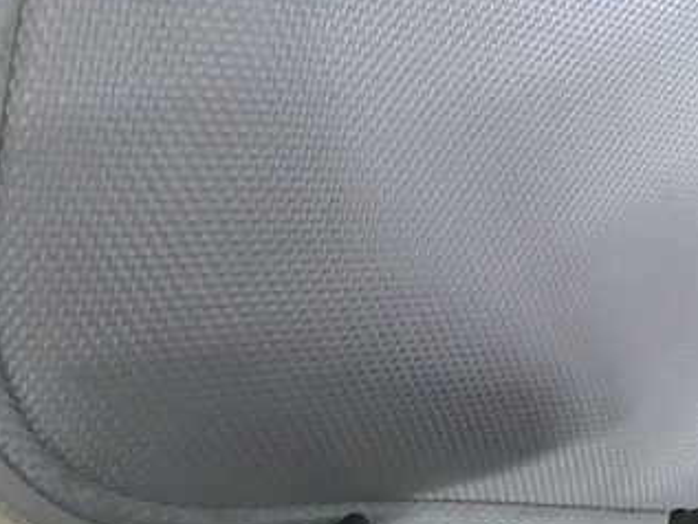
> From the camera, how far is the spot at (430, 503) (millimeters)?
About 152 mm from the camera.
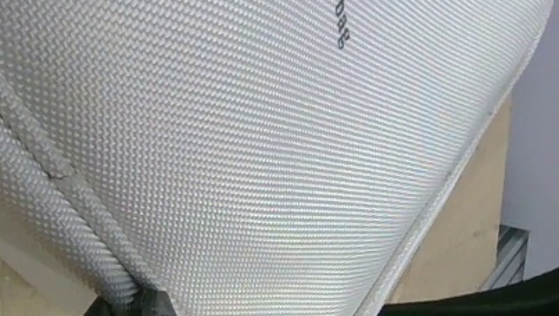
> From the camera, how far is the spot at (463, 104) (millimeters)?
About 237 mm from the camera.
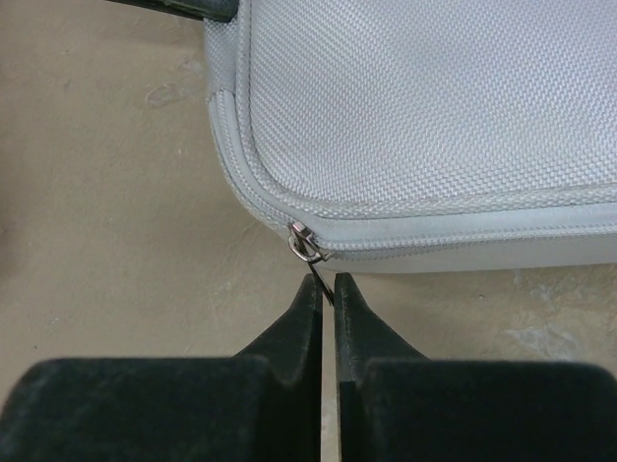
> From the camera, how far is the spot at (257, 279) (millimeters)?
About 213 mm from the camera.
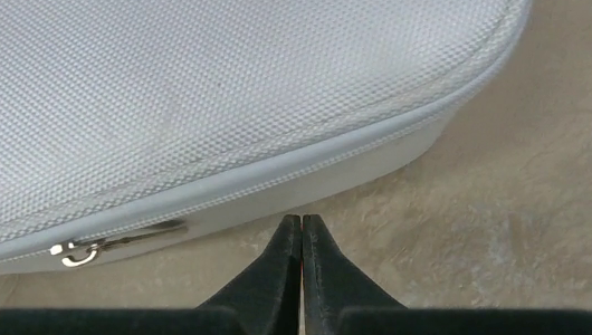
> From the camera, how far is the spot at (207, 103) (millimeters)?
About 129 mm from the camera.
